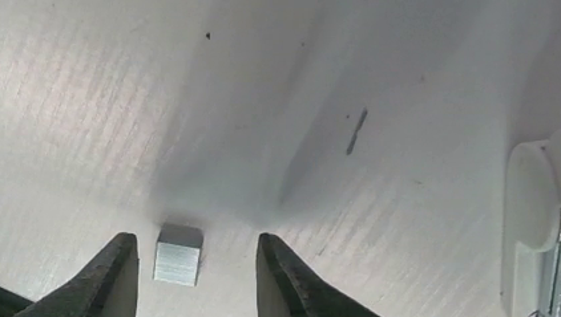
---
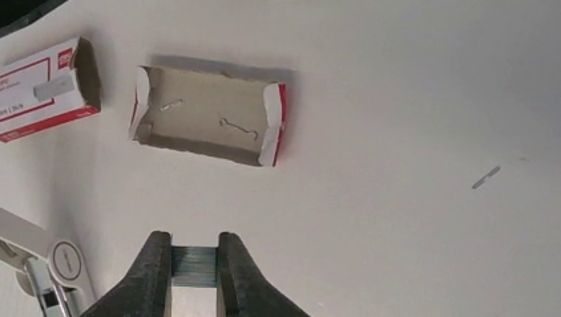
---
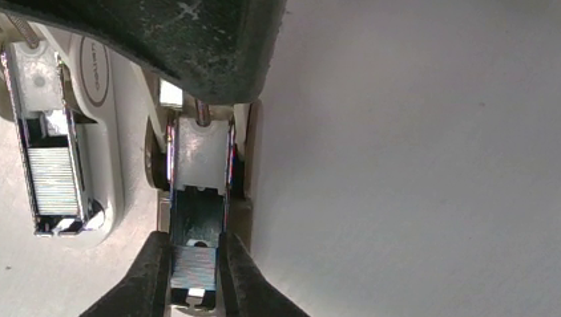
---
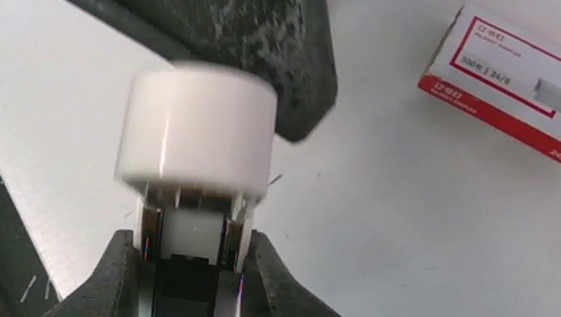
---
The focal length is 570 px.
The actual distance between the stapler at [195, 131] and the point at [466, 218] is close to 6.5in.
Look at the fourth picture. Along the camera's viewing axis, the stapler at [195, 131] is 3.6in out.
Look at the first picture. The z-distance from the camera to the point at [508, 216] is 6.2in.
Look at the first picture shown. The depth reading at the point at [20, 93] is 5.7in.
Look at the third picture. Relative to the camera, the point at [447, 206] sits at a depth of 6.5in.
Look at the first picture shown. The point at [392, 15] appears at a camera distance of 5.5in.
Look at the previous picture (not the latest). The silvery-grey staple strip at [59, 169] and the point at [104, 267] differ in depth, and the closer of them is the silvery-grey staple strip at [59, 169].
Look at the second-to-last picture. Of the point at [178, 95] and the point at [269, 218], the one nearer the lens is the point at [178, 95].
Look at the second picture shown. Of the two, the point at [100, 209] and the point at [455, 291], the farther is the point at [100, 209].
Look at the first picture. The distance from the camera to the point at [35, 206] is 6.2in.
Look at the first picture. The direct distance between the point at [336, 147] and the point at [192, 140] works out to 1.5in.
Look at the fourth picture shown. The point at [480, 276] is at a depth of 8.9in.
